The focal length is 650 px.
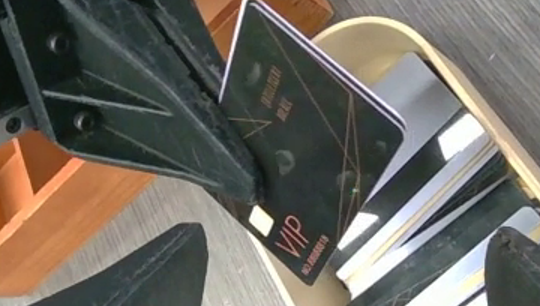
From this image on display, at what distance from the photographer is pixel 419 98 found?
0.257 m

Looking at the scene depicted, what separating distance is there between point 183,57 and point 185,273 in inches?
3.42

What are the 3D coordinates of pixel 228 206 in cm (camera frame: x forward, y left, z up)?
(22.0, 1.3, -1.8)

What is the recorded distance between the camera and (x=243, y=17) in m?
0.171

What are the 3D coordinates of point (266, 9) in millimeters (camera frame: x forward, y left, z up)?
(165, 0, 36)

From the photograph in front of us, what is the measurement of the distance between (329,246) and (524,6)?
0.436 ft

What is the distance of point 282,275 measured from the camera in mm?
258

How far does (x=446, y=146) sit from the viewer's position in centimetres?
24.6

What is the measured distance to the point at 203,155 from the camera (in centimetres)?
20.5

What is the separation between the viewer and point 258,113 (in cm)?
18.7

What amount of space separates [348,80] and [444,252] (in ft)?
0.341

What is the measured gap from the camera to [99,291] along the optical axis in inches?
4.16

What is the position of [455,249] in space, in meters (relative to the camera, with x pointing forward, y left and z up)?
(0.232, -0.068, -0.036)

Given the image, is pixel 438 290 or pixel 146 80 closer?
pixel 146 80

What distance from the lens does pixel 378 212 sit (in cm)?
26.0

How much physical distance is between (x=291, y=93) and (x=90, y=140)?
86 mm

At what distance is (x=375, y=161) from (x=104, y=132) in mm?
106

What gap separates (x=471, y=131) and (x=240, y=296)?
0.457ft

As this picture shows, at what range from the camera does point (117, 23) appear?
0.642ft
